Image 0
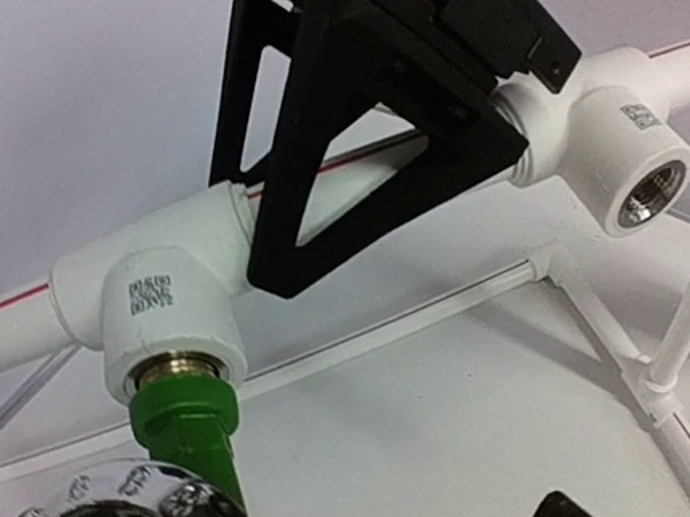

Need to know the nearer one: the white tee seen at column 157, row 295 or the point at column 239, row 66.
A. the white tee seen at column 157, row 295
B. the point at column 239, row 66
A.
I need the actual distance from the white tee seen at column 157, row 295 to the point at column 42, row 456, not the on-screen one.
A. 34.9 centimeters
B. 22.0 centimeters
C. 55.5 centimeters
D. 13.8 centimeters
C.
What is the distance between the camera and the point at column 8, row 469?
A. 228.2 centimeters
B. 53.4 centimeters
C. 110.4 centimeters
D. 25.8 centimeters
B.
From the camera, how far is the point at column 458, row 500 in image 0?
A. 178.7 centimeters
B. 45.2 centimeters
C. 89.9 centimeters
B.
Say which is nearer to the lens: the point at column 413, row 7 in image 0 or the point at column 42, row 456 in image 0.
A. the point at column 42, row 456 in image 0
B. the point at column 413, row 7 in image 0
B.
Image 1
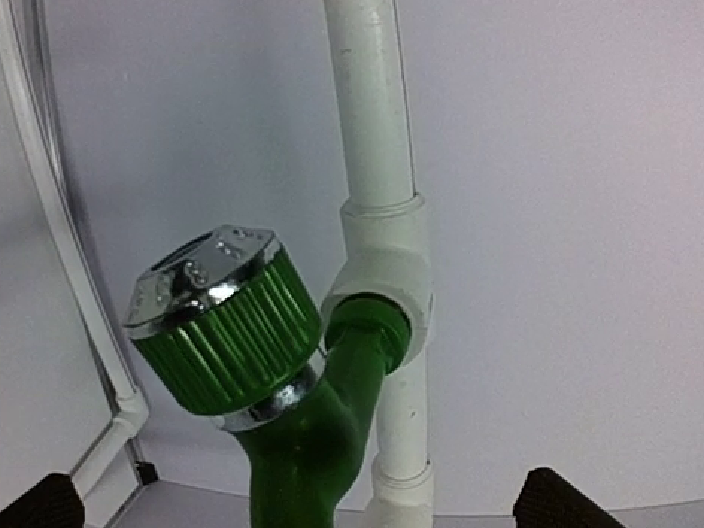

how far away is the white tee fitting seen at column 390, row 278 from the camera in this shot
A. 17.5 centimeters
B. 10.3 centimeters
A.
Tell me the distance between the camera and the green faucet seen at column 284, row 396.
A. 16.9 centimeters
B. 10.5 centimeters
B.
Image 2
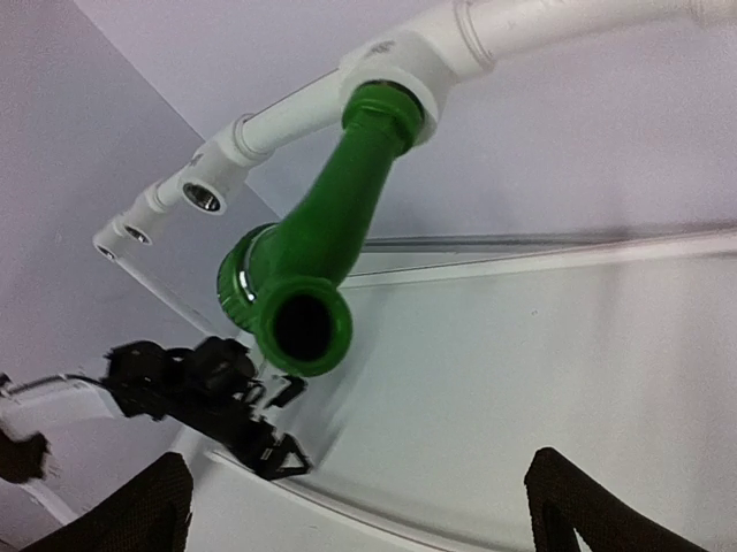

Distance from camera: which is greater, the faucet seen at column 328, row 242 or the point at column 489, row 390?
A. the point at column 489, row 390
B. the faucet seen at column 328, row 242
A.
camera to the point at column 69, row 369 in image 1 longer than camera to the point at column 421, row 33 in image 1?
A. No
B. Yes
B.
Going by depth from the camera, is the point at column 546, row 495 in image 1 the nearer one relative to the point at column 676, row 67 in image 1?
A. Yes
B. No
A.
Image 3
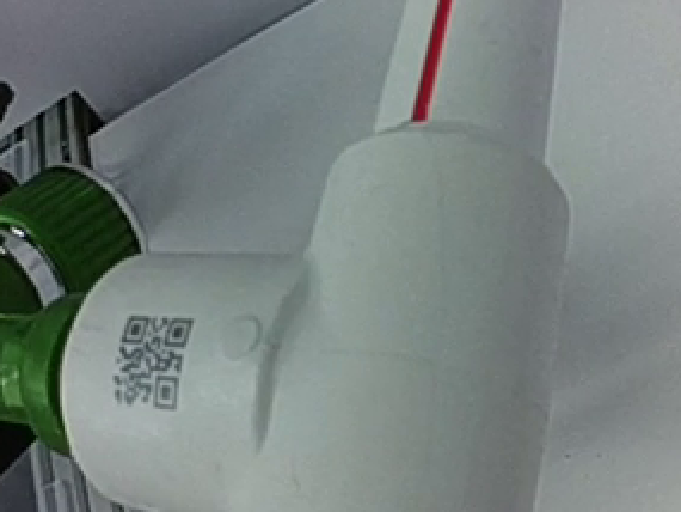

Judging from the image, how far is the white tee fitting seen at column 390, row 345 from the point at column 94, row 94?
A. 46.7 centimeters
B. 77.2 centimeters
B.
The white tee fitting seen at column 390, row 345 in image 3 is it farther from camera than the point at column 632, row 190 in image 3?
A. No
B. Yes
A.
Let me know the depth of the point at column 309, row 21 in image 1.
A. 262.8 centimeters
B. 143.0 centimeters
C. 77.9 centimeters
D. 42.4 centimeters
D.
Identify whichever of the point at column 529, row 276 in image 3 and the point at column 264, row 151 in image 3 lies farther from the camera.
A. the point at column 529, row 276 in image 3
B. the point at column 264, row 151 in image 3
B.
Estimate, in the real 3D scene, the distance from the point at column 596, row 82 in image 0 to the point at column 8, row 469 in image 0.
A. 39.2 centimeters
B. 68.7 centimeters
B.
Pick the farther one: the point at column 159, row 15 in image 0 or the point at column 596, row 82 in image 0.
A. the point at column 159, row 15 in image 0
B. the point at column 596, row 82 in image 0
A.
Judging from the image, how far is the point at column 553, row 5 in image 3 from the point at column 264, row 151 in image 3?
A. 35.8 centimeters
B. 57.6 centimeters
B.
